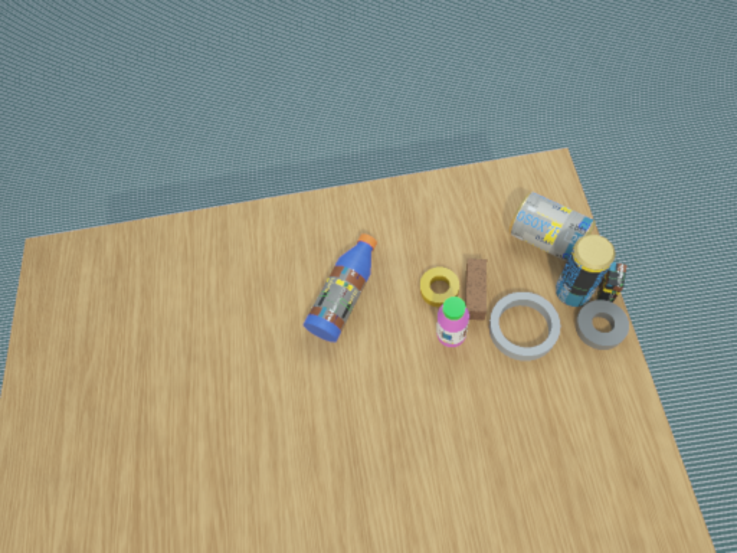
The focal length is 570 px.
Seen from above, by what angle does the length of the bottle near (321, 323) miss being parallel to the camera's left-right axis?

65°

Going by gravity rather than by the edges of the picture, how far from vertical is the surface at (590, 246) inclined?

90°

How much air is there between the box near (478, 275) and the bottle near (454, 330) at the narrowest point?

0.3in

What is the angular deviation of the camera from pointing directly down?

27°

